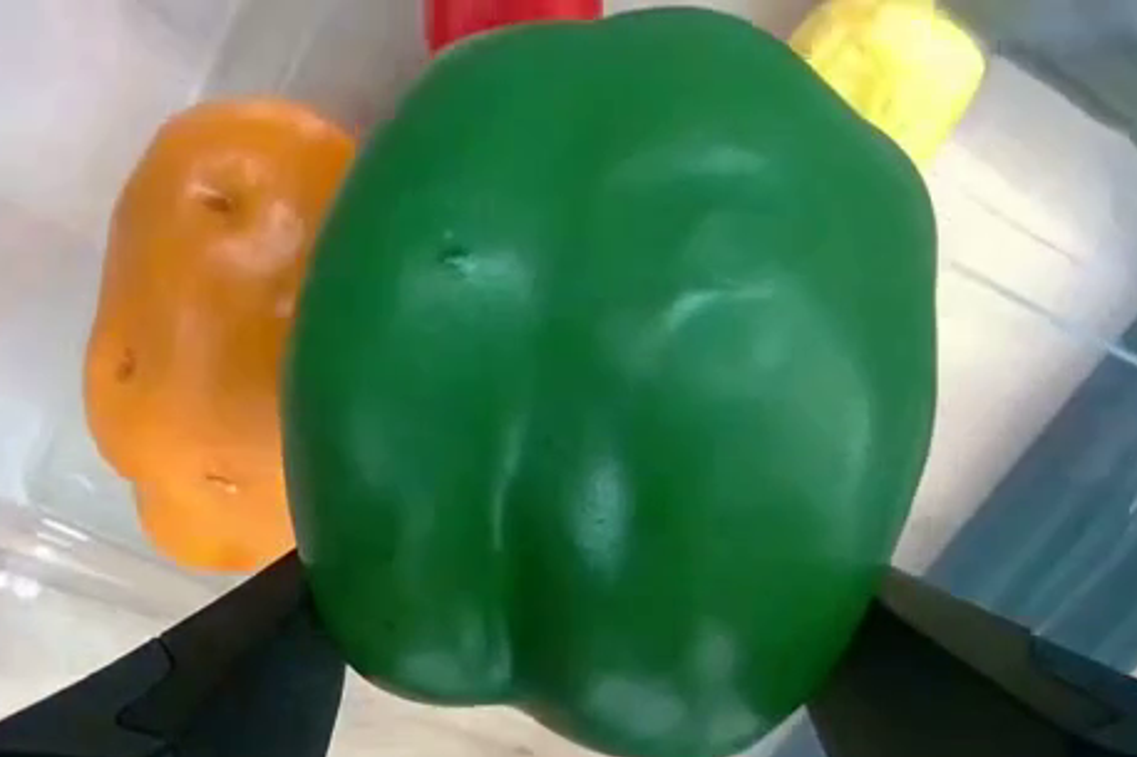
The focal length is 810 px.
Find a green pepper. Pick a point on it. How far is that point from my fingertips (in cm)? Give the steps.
Where the fingertips would meet: pixel (589, 579), depth: about 10.9 cm
Green pepper: pixel (609, 371), depth: about 6.9 cm
Forward = object depth - fingertip depth = 6.9 - 10.9 = -4.0 cm
Right of the fingertips: about -0.2 cm
Down from the fingertips: about -2.5 cm
Distance = sqrt(forward^2 + right^2 + down^2) = sqrt((-4.0)^2 + (-0.2)^2 + (-2.5)^2) = 4.7 cm
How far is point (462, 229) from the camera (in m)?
0.070
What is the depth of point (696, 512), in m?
0.070
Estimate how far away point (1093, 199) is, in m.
0.211
